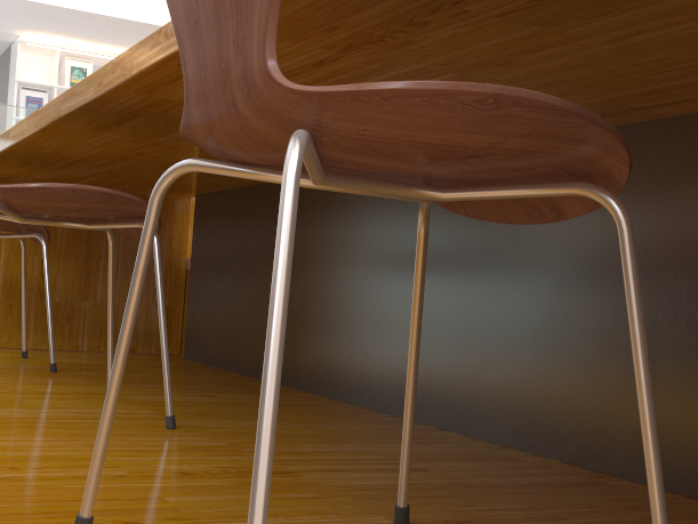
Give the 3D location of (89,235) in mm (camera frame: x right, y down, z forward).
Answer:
(-875, -88, 3406)

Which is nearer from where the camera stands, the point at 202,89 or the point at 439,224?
the point at 202,89

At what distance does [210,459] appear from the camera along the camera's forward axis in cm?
146

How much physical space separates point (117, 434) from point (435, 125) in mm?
1082

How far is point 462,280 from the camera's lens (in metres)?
2.00

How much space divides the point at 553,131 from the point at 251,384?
2015 millimetres

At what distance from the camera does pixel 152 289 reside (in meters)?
3.51

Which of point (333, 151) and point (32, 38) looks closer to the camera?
point (333, 151)

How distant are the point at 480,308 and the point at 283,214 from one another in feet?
4.29

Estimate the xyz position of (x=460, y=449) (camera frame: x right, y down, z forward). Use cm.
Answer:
(20, 33, 176)

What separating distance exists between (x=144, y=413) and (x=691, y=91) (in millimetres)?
1127

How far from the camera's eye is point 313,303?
2.57 m

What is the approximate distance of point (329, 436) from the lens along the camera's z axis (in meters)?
1.79

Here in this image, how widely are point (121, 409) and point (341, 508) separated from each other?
0.88 meters

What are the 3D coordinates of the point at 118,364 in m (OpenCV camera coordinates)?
(-0.22, 0.10, 0.94)

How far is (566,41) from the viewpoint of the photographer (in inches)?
45.8

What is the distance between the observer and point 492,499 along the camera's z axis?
4.32 ft

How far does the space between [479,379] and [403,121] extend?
4.16 ft

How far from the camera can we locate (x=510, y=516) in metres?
1.22

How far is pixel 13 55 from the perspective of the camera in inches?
359

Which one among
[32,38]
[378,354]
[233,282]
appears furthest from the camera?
[32,38]

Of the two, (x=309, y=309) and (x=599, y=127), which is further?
(x=309, y=309)

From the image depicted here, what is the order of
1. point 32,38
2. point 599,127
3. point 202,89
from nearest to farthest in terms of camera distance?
point 599,127
point 202,89
point 32,38
